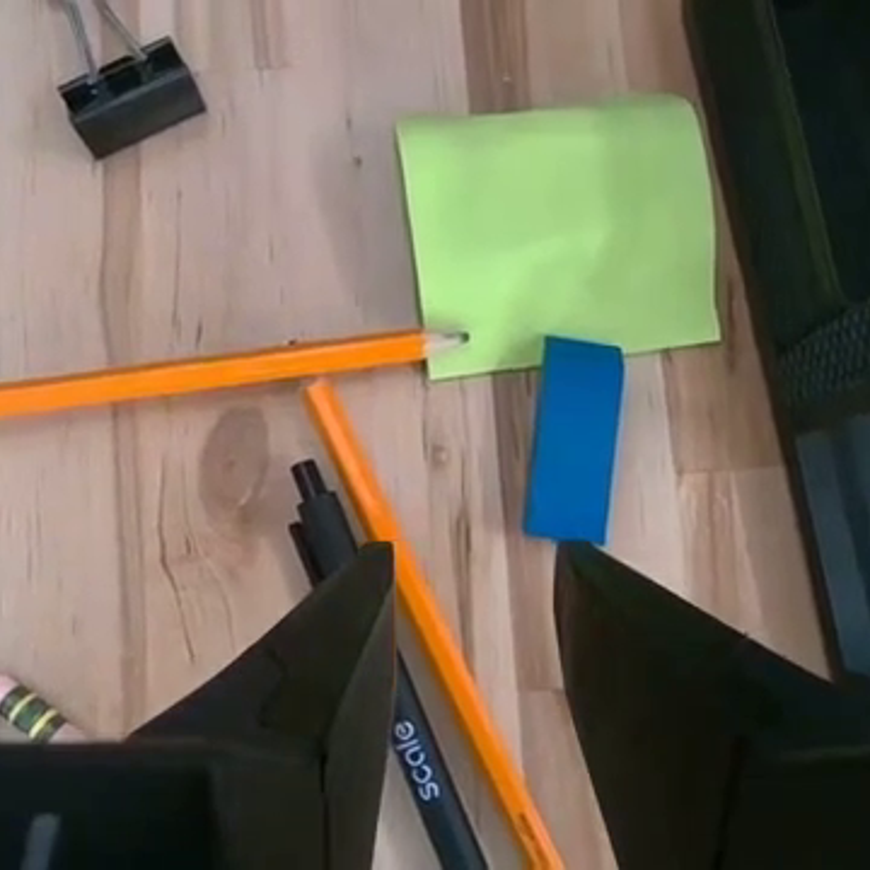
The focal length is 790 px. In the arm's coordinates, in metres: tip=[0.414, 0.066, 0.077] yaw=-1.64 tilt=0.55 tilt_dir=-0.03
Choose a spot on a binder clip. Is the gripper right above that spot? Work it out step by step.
Binder clip: pixel (131, 97)
Going straight down, the gripper lands at: (464, 581)
Error right in the image ≈ -0.083 m
Error up in the image ≈ 0.119 m
Image right, in the arm's axes = (cos(yaw), sin(yaw)) = (cos(-1.64), sin(-1.64)) = (-0.069, -0.998)
Image up, in the arm's axes = (-sin(yaw), cos(yaw)) = (0.998, -0.069)
Move = error right · image right + error up · image up = -0.083 · (-0.069, -0.998) + 0.119 · (0.998, -0.069) = (0.124, 0.075) m
Target = tip + move = (0.414, 0.066) + (0.124, 0.075) = (0.538, 0.141) m
Length of the move = √(0.124² + 0.075²) = 0.145 m
Lined up (within 0.02 m)? 0.145 ≥ 0.02, so no
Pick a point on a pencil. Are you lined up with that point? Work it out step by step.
Pencil: pixel (373, 508)
Going straight down, the gripper lands at: (464, 581)
Error right in the image ≈ -0.022 m
Error up in the image ≈ 0.018 m
Image right, in the arm's axes = (cos(yaw), sin(yaw)) = (cos(-1.64), sin(-1.64)) = (-0.069, -0.998)
Image up, in the arm's axes = (-sin(yaw), cos(yaw)) = (0.998, -0.069)
Move = error right · image right + error up · image up = -0.022 · (-0.069, -0.998) + 0.018 · (0.998, -0.069) = (0.019, 0.021) m
Target = tip + move = (0.414, 0.066) + (0.019, 0.021) = (0.433, 0.087) m
Length of the move = √(0.019² + 0.021²) = 0.028 m
Lined up (within 0.02 m)? 0.028 ≥ 0.02, so no
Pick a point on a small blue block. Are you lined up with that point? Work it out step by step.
Small blue block: pixel (576, 402)
Going straight down, the gripper lands at: (464, 581)
Error right in the image ≈ 0.027 m
Error up in the image ≈ 0.043 m
Image right, in the arm's axes = (cos(yaw), sin(yaw)) = (cos(-1.64), sin(-1.64)) = (-0.069, -0.998)
Image up, in the arm's axes = (-sin(yaw), cos(yaw)) = (0.998, -0.069)
Move = error right · image right + error up · image up = 0.027 · (-0.069, -0.998) + 0.043 · (0.998, -0.069) = (0.041, -0.030) m
Target = tip + move = (0.414, 0.066) + (0.041, -0.030) = (0.455, 0.036) m
Length of the move = √(0.041² + (-0.030)²) = 0.051 m
Lined up (within 0.02 m)? 0.051 ≥ 0.02, so no
